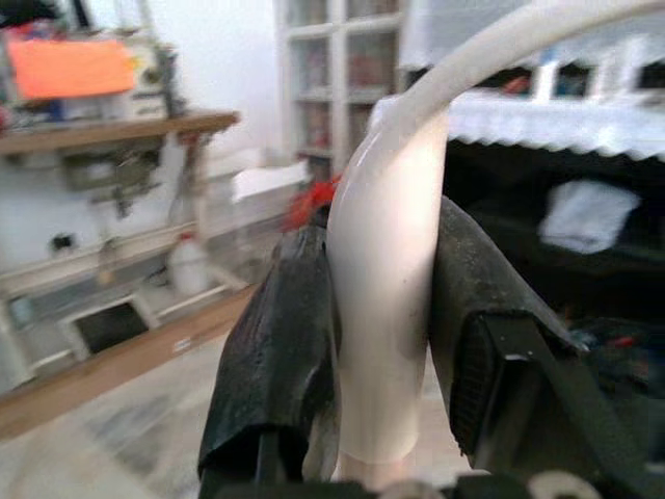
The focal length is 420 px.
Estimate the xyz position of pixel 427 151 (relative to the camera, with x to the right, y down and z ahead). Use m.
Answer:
(0.015, -0.014, 0.068)

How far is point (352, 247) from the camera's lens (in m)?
0.07

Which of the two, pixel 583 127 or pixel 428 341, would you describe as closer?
pixel 428 341

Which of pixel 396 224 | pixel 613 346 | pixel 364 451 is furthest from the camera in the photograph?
pixel 613 346

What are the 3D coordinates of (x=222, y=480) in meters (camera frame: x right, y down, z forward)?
(-0.022, 0.048, 0.084)

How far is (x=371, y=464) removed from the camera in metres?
0.10

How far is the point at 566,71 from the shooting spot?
1104 millimetres

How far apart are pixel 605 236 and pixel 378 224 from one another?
39.49 inches

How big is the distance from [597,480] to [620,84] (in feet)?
3.88

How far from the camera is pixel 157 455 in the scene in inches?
36.36

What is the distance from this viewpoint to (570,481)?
0.08 metres

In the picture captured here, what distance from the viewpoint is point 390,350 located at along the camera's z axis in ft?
0.27

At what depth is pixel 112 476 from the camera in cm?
88.2

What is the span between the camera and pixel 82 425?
3.283ft

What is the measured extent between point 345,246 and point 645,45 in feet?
4.13

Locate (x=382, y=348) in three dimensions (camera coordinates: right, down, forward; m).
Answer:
(0.010, 0.021, 0.081)

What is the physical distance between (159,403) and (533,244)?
39.31 inches

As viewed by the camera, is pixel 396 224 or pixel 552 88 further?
pixel 552 88

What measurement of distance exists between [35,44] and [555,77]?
4.102 ft

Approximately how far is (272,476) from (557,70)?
1273mm

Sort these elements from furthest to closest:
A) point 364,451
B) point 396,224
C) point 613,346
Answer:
point 613,346
point 364,451
point 396,224

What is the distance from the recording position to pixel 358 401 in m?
0.09
